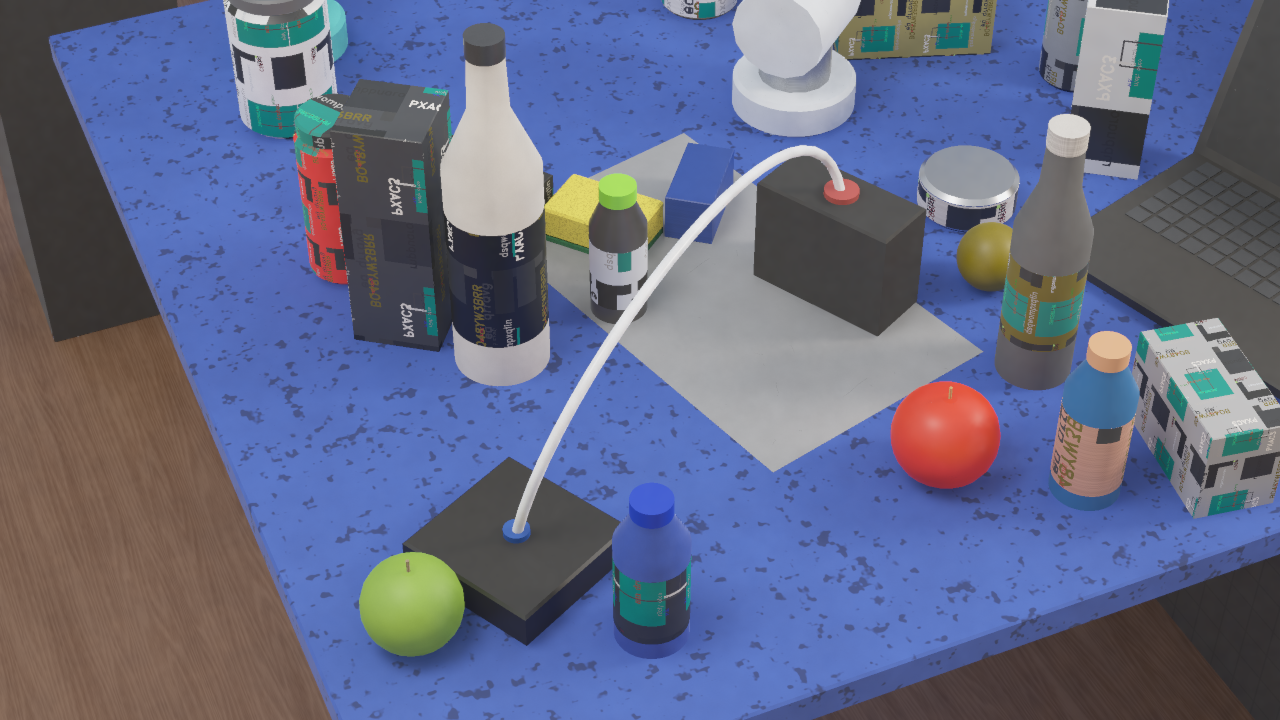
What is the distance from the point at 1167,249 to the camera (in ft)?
6.009

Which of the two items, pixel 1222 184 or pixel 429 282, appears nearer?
pixel 429 282

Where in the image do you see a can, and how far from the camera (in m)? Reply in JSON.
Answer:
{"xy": [967, 187], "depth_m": 1.858}

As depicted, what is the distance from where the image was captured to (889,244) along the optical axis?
1707mm

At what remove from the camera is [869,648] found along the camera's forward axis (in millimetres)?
1522

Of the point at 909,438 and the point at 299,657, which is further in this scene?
the point at 299,657

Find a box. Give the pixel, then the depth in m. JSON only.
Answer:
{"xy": [1118, 81], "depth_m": 1.862}

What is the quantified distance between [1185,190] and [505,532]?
0.707 metres

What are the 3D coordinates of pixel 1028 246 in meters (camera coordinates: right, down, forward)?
(0.289, -0.084, 1.636)

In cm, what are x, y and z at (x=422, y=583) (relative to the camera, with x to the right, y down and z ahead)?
(-14.6, 15.0, 148.2)

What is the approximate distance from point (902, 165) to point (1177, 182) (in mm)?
237

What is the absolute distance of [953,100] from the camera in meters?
2.014

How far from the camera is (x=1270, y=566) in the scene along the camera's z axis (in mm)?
2446

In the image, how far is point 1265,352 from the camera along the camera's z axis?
173.4cm

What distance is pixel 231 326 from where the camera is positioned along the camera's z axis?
5.838 feet

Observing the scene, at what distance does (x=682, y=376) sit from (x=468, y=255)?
206 mm

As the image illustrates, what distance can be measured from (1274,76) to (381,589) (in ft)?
2.954

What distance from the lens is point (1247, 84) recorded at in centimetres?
188.6
